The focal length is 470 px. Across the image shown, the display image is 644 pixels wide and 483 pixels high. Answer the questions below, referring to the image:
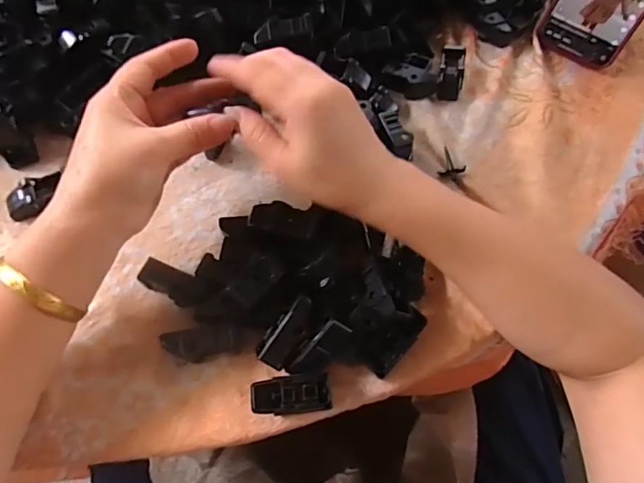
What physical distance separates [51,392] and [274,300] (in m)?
0.147

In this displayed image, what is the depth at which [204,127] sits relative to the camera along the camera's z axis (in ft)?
0.944

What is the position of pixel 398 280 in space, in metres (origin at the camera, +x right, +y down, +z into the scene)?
(0.052, 0.025, 0.315)

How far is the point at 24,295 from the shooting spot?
252 millimetres

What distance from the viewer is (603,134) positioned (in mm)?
394

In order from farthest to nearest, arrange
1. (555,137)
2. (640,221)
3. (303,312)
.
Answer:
(640,221) → (555,137) → (303,312)

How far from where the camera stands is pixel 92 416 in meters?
0.301

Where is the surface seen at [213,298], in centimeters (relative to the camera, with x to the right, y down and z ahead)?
(-7.1, 3.6, 31.6)

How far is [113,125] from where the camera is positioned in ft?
0.875

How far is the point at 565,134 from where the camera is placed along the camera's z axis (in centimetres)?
39.2

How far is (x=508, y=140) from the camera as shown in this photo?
0.390 metres

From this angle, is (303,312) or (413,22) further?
(413,22)

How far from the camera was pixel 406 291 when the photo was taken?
1.033 feet

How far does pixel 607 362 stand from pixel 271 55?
28.6 cm

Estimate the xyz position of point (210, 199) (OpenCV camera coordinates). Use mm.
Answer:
(-84, -34, 362)

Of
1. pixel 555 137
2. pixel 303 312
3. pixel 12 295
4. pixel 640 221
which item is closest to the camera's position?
pixel 12 295

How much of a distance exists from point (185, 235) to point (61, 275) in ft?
0.334

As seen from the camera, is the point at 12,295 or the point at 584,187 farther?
the point at 584,187

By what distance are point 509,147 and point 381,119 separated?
11.3 cm

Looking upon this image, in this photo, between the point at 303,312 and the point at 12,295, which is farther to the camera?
the point at 303,312

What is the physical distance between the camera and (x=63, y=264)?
25.8 cm

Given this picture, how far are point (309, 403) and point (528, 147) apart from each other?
27.0 centimetres

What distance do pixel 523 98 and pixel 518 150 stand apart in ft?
0.185
